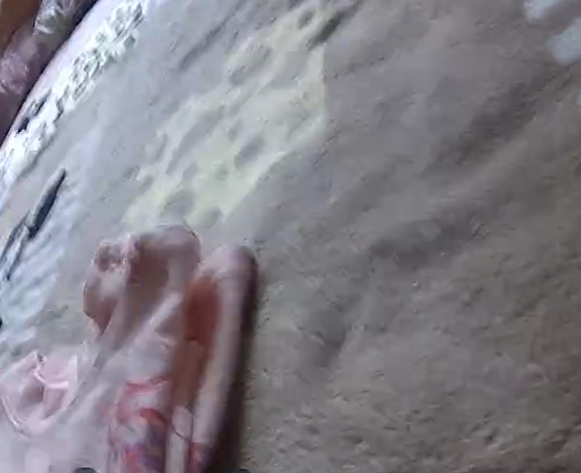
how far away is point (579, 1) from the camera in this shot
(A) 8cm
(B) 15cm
(B)
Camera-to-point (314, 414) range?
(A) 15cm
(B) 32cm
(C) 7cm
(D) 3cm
(A)
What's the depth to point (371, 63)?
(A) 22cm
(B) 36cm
(A)
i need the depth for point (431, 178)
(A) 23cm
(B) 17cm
(B)
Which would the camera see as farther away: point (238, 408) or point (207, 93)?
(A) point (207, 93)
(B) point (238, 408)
(A)
